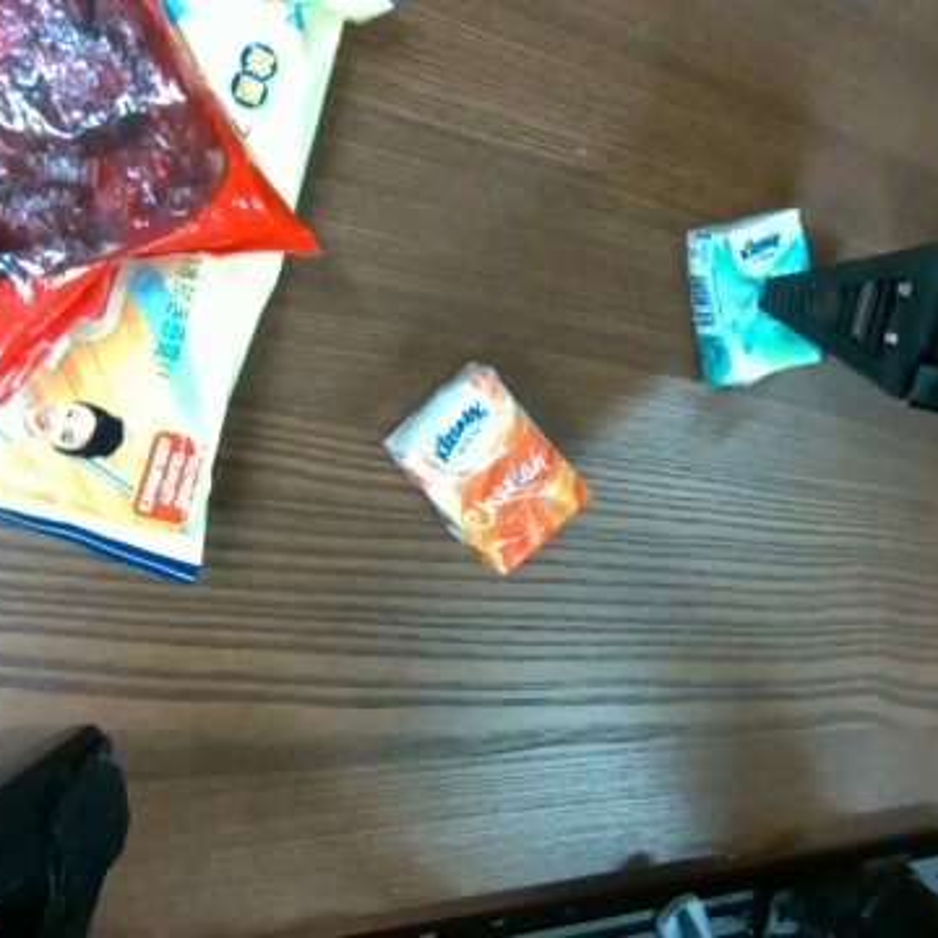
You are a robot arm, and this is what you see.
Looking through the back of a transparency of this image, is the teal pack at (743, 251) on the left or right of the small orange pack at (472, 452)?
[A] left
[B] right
A
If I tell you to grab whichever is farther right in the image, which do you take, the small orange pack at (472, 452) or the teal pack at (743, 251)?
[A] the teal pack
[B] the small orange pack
A
